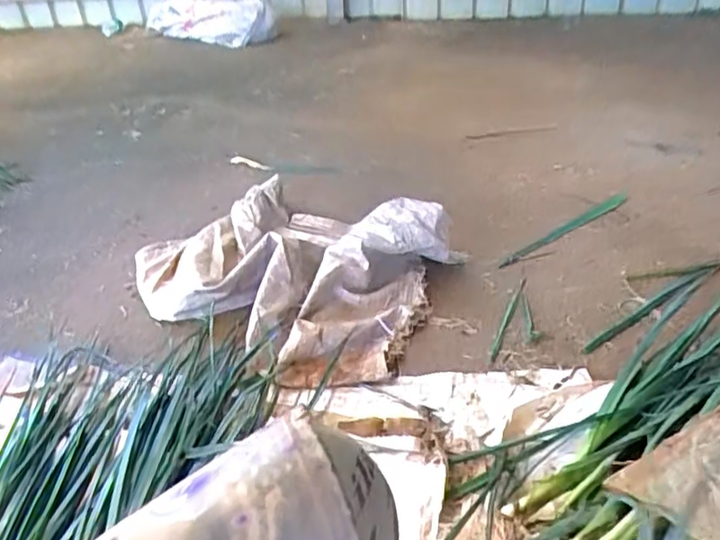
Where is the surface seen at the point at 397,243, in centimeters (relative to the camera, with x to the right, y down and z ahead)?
(6.6, -4.7, 112.6)

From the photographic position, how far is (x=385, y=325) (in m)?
1.082

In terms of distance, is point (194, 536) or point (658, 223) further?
point (658, 223)

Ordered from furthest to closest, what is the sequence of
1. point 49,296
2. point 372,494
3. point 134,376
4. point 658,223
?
1. point 49,296
2. point 658,223
3. point 134,376
4. point 372,494

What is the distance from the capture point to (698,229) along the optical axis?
124.1cm

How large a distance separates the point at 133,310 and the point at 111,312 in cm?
5.1

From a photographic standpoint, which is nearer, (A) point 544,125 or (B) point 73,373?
(B) point 73,373

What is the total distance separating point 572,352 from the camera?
1043 mm

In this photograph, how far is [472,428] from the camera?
90.8 cm

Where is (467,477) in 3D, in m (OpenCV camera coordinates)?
(0.144, 0.277, 0.847)

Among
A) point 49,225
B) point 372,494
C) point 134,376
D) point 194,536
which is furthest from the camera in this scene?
point 49,225

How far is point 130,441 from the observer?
939 millimetres

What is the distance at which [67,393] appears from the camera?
3.414ft

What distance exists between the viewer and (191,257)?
127.4 centimetres

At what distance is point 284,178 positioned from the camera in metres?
1.619

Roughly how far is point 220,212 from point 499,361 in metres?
0.760

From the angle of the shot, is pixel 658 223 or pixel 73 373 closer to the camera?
pixel 73 373

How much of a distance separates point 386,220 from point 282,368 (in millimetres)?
324

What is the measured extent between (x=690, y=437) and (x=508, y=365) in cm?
36.6

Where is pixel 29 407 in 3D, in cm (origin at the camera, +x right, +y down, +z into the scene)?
(-52.6, 21.8, 100.7)

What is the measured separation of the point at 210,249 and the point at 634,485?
0.919 metres

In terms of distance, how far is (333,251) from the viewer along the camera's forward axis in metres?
1.157

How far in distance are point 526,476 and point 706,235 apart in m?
0.699
